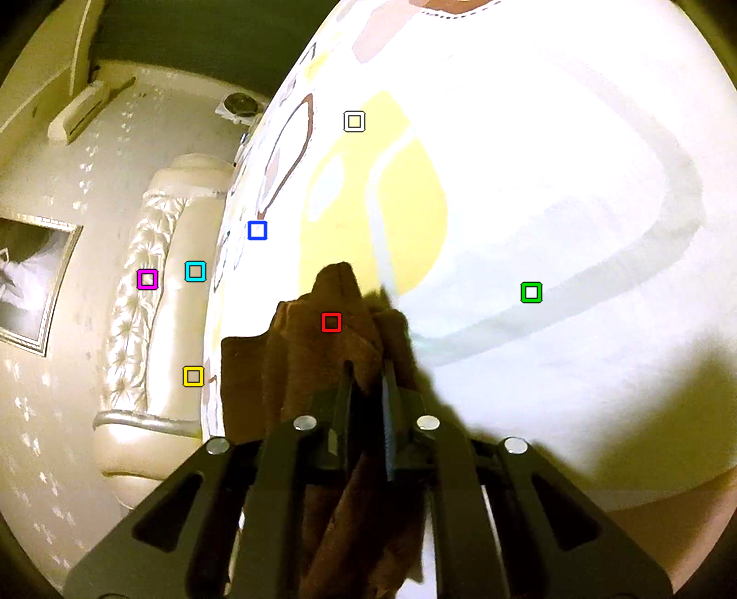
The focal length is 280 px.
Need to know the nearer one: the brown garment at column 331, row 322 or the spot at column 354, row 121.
the brown garment at column 331, row 322
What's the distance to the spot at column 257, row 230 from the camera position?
about 52.1 centimetres
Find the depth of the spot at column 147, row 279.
about 112.5 centimetres
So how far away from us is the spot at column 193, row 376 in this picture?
about 102.4 centimetres
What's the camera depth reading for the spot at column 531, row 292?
about 9.2 centimetres
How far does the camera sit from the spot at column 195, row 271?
about 122.7 centimetres
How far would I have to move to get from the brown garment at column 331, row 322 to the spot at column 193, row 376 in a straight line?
about 118.9 centimetres
